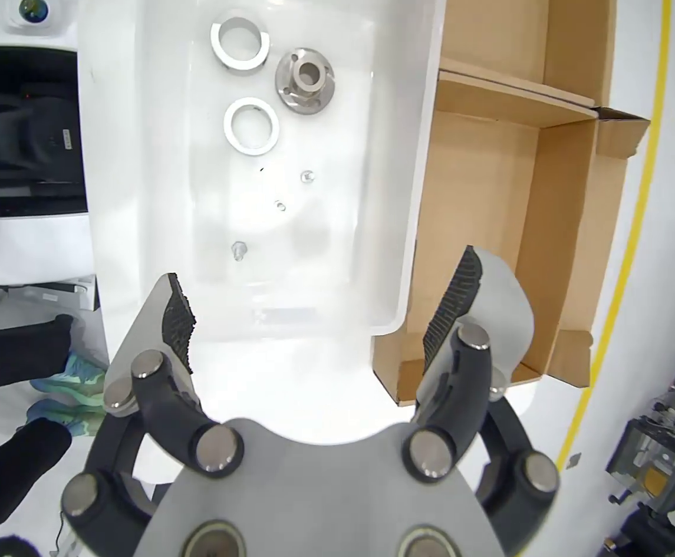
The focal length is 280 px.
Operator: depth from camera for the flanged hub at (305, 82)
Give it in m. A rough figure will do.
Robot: ~0.24 m
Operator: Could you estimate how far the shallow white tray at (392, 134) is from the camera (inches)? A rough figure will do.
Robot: ~10 in
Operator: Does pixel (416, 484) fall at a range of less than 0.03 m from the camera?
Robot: No
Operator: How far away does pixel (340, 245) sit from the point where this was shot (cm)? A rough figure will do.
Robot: ~31 cm
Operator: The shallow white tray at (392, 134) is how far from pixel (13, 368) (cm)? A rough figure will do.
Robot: ~99 cm
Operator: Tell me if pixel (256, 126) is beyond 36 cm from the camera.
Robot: No
